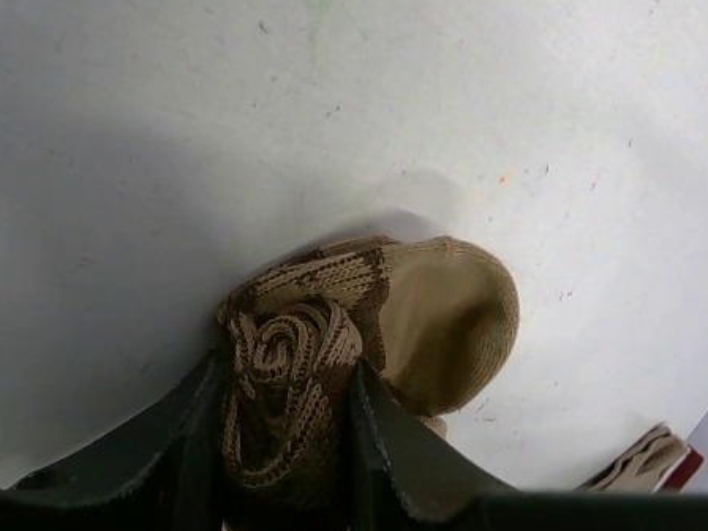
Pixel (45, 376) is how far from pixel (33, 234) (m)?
0.033

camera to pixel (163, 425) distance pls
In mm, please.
94

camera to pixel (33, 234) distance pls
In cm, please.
10.7

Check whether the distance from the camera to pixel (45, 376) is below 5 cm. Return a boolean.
False

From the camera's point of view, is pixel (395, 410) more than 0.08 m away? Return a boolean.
True

